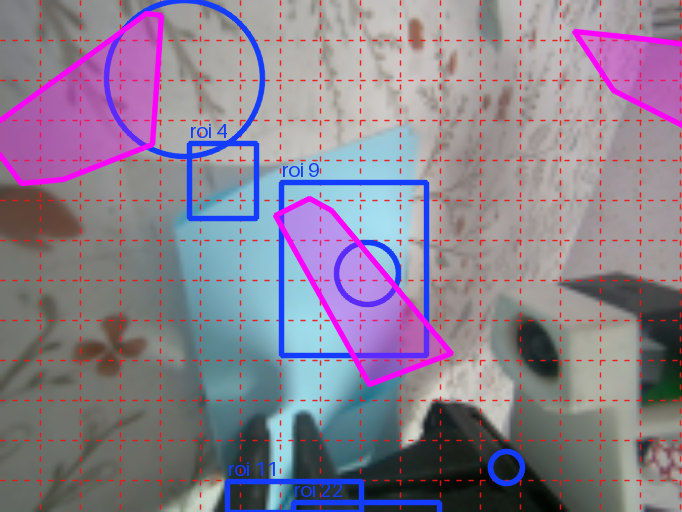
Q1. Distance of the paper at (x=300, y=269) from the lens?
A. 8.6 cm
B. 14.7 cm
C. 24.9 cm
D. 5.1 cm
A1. A

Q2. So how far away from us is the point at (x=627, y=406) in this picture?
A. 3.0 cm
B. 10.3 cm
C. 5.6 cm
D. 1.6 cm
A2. B

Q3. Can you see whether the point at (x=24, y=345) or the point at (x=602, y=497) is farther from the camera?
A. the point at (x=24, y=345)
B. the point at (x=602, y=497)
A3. B

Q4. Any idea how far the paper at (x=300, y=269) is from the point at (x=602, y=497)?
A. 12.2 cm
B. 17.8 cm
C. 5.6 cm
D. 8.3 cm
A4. A

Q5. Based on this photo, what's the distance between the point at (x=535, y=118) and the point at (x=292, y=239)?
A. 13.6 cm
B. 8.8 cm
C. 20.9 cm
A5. C

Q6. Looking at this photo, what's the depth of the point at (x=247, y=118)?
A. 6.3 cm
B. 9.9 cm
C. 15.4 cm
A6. A

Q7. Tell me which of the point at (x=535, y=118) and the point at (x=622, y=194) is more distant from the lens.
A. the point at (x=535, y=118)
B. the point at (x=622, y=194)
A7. B

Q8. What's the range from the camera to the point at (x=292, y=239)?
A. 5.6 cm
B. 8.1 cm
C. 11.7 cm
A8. B

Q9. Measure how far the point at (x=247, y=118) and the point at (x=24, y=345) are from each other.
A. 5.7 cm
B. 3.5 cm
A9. A

